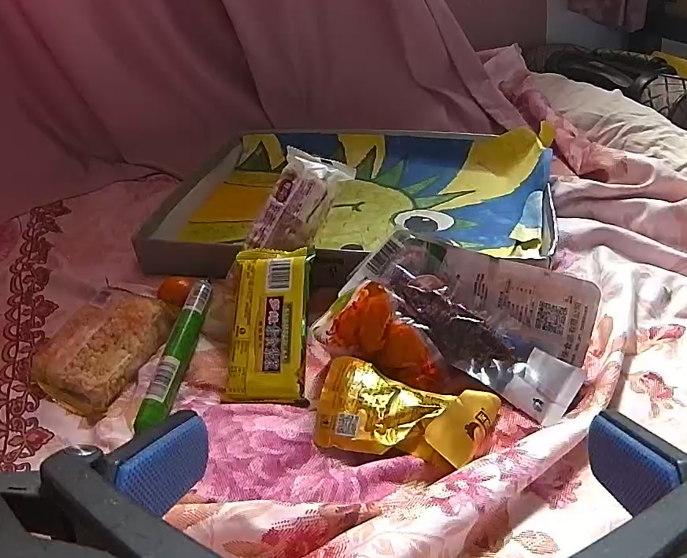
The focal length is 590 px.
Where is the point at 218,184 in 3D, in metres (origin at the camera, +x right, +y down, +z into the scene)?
(-0.138, -0.103, 0.633)

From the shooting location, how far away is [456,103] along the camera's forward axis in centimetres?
75.1

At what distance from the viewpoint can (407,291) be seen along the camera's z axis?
0.391m

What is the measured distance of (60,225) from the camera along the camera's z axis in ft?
1.893

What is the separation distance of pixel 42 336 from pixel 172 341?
12.9cm

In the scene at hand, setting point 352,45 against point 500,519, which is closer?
point 500,519

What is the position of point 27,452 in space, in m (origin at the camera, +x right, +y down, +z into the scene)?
(-0.204, 0.109, 0.326)

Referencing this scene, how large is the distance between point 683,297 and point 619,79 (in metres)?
0.437

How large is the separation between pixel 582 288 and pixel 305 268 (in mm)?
184

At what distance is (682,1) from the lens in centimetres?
85.2

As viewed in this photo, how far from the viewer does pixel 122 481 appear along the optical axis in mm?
97

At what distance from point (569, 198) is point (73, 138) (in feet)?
2.003

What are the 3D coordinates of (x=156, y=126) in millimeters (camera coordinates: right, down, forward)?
(-245, -196, 724)

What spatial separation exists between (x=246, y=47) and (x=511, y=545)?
0.667 metres

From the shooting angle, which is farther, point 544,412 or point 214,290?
point 214,290

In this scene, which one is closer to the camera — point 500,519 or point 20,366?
point 500,519

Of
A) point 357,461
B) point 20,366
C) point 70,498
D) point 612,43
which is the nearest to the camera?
point 70,498

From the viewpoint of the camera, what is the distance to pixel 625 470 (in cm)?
10.6

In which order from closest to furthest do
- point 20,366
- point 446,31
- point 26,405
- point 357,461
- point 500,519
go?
point 500,519 → point 357,461 → point 26,405 → point 20,366 → point 446,31

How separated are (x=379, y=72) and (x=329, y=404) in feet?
1.872

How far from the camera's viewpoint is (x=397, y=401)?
1.102ft

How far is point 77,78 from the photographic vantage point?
649 mm

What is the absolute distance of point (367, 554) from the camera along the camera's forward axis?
0.814ft
